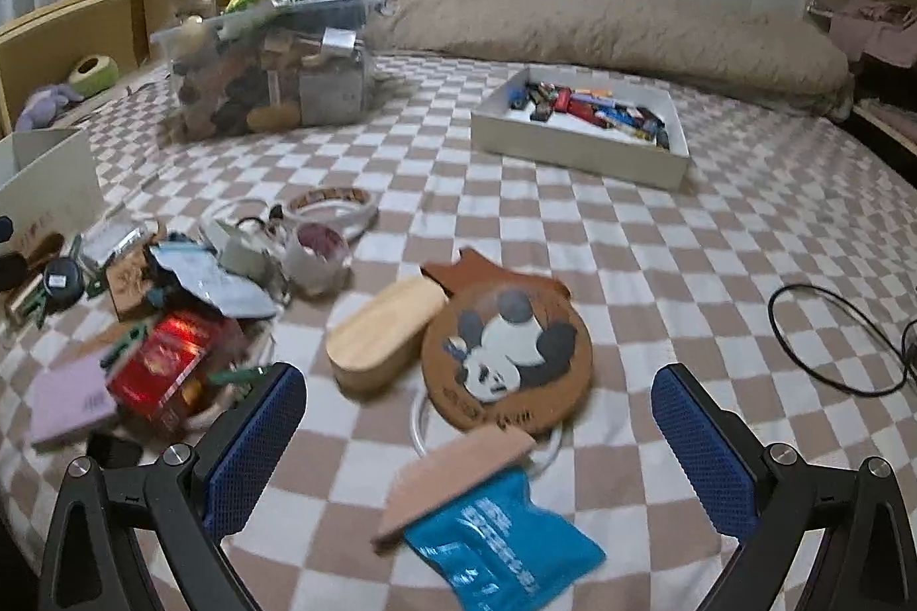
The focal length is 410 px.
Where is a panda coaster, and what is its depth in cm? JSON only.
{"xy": [508, 350], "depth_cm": 22.3}
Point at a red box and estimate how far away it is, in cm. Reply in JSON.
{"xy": [159, 383], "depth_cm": 16.3}
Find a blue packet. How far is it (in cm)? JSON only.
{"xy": [504, 553], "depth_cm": 13.3}
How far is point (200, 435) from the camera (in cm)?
17.2
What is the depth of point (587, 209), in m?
0.397
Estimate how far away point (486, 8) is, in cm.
89.4
